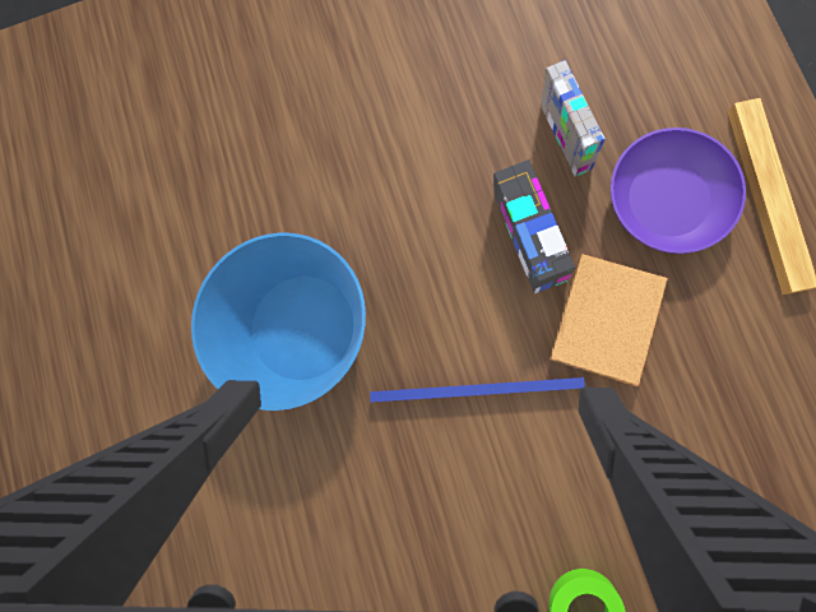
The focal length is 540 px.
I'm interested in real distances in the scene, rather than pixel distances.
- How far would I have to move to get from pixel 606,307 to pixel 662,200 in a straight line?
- Around 0.109 metres.
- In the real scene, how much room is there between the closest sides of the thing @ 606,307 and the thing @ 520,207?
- Around 0.004 metres.
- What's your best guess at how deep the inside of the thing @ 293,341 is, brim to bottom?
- Around 0.055 metres.
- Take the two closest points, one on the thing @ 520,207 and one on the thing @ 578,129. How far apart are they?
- Around 0.042 metres.
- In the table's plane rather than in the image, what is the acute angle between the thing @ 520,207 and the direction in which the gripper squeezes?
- Around 68 degrees.
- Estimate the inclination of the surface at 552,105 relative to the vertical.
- Around 0 degrees.
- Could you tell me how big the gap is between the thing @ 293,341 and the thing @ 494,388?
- Around 0.031 metres.
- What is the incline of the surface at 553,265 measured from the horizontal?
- Around 0 degrees.
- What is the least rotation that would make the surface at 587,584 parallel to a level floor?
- Around 1 degree.
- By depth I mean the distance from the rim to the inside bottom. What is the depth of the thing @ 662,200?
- Around 0.021 metres.
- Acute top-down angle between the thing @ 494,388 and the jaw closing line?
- Around 5 degrees.
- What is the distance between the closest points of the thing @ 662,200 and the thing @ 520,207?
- Around 0.054 metres.
